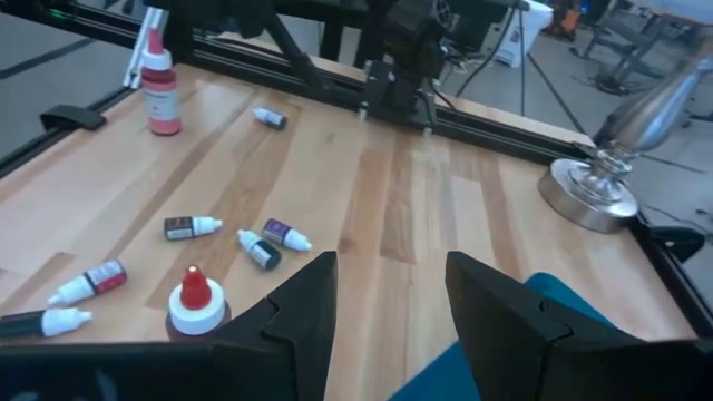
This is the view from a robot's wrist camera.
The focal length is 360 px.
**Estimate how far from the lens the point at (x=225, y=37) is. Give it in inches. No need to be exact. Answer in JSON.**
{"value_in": 26}

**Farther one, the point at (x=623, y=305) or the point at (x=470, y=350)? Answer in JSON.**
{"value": "point at (x=623, y=305)"}

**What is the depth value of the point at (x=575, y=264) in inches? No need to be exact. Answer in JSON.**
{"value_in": 17}

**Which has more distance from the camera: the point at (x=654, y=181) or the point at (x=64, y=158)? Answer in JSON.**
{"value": "point at (x=654, y=181)"}

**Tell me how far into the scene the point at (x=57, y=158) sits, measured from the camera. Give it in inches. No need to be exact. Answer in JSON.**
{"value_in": 15}

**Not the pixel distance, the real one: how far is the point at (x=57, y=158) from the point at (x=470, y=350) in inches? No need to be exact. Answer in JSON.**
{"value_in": 17}

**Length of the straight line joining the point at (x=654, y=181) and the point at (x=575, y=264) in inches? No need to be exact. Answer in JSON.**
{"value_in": 115}

